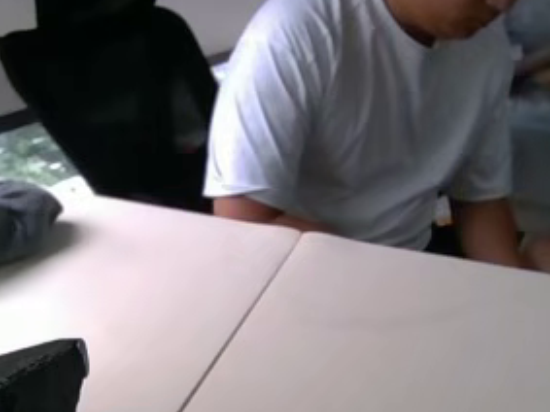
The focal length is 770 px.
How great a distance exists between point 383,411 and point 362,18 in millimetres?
664

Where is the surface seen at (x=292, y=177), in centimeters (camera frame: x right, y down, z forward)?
(2.2, -3.4, 101.5)

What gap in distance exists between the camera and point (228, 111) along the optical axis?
40.06 inches

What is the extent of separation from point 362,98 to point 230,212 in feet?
0.775

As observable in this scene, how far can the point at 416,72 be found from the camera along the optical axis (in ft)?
3.485

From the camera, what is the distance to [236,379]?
0.509 meters

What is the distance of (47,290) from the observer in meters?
0.600

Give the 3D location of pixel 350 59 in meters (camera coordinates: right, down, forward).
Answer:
(0.098, -0.187, 1.030)

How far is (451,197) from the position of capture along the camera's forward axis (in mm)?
1211

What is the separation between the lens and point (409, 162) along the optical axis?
1.114 metres

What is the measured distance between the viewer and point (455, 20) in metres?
1.008

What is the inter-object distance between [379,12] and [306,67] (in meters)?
0.128

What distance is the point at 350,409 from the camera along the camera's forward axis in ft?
1.598

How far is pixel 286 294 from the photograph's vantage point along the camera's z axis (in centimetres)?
63.6

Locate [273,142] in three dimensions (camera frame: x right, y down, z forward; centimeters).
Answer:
(-0.3, -7.7, 99.3)

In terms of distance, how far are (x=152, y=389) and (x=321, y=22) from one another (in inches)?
25.50

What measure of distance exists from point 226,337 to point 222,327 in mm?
13
